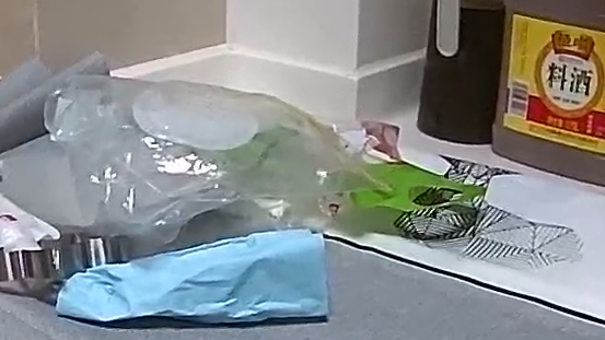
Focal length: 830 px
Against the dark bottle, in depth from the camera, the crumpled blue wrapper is closer.
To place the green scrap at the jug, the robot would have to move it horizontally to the right in the image.
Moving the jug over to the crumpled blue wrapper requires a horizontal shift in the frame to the left.
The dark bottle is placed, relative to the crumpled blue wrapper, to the right in this shot.
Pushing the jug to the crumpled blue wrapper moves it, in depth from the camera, closer
